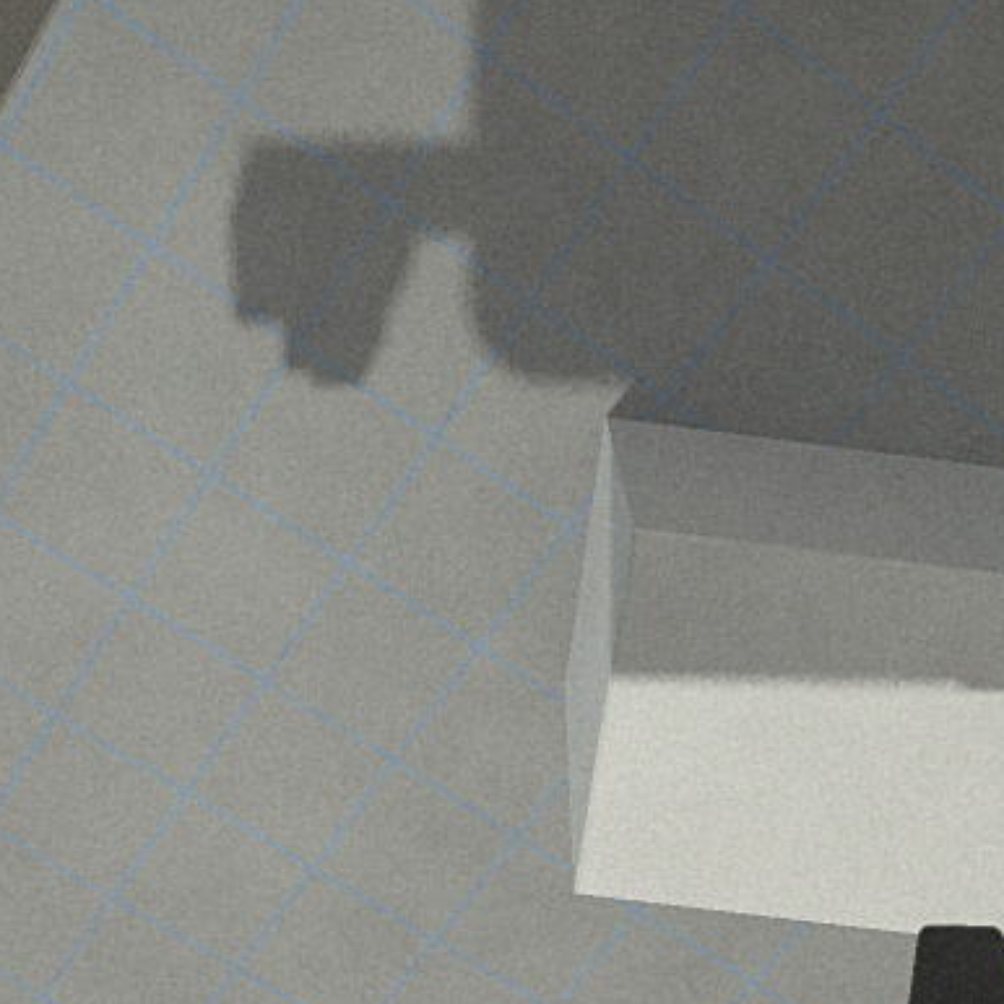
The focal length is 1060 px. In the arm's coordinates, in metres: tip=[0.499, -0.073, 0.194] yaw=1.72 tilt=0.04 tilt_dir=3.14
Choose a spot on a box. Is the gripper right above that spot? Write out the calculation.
Box: pixel (880, 693)
Where the gripper would land: (490, 576)
Gap right in the picture ~ 0.063 m
Gap up in the picture ~ 0.011 m (as if seen from straight overhead; perspective puts the point's pixel below the landing spot)
Picture right, in the arm's axes = (cos(yaw), sin(yaw)) = (cos(1.72), sin(1.72)) = (-0.149, 0.989)
Picture up, in the arm's axes = (-sin(yaw), cos(yaw)) = (-0.989, -0.149)
Move = gap right * picture right + gap up * picture up = 0.063 * (-0.149, 0.989) + 0.011 * (-0.989, -0.149) = (-0.020, 0.061) m
Target = tip + move = (0.499, -0.073) + (-0.020, 0.061) = (0.479, -0.012) m
Distance to move = sqrt((-0.020)**2 + 0.061**2) = 0.064 m
Lined up (within 0.02 m)? 0.064 >= 0.02, so no
